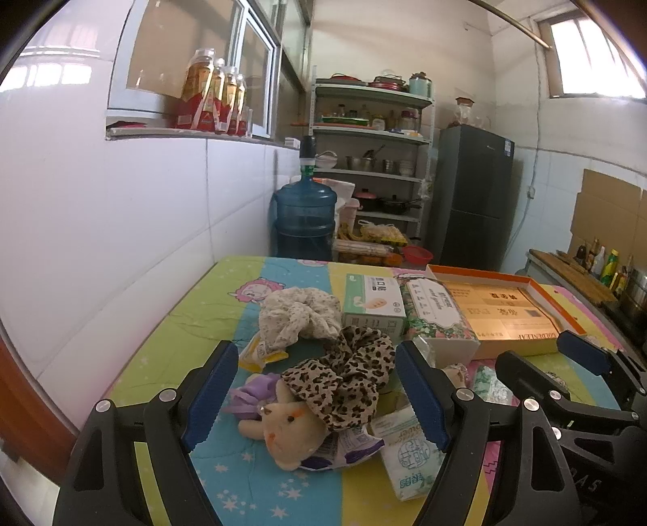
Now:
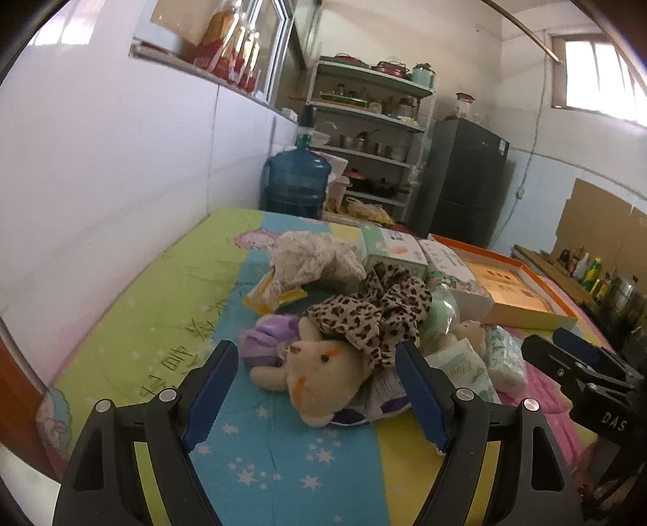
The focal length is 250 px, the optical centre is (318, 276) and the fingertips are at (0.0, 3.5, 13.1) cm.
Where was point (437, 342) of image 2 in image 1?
[396, 403]
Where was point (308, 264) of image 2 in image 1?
[285, 330]
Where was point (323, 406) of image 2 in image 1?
[288, 456]
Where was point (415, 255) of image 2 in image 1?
[394, 306]
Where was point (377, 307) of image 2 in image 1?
[338, 374]
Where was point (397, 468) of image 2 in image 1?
[356, 507]
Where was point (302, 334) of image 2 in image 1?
[278, 394]
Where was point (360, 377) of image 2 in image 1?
[321, 434]
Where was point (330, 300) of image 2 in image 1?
[303, 363]
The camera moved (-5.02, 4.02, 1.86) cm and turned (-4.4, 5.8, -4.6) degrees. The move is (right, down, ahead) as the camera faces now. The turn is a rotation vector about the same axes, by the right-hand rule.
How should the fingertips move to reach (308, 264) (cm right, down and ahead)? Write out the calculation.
Same point in image 1: (285, 330)
Lens distortion: small
With the camera's turn undone = (285, 330) rotated by (4.4, -5.8, 4.6) degrees = (256, 307)
Disparity in x = 256 - 308 = -52 px
Pixels from centre = 256 - 318 = -62 px
Depth = (focal length * move right - pixels from centre * move ahead) / disparity = (250 * (-5.02) - (-62) * 1.86) / (-52) = (-1255 - (-115.32)) / (-52) = -1139.68 / (-52) = 21.9 cm
Right of the camera = (x - centre x) * depth / focal length = (308 - 318) * 21.9 / 250 = -0.9 cm
Down from the camera = (y - centre y) * depth / focal length = (264 - 276) * 21.9 / 250 = -1.1 cm
From the fingertips = (right, down, depth) - fingertips = (-0.9, -1.1, 21.9) - (0.0, 3.5, 13.1) = (-0.9, -4.6, 8.8) cm
Between the fingers? no
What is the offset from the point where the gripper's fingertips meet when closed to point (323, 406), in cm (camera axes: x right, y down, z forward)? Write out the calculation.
Same point in image 1: (288, 456)
Lens distortion: too large to triangulate
Estimated depth ~ 13.9 cm
Right of the camera ~ 0.3 cm
Down from the camera ~ 7.9 cm
From the fingertips = (right, down, depth) - fingertips = (0.3, 7.9, 13.9) - (0.0, 3.5, 13.1) = (0.3, 4.4, 0.8) cm
Between the fingers? no
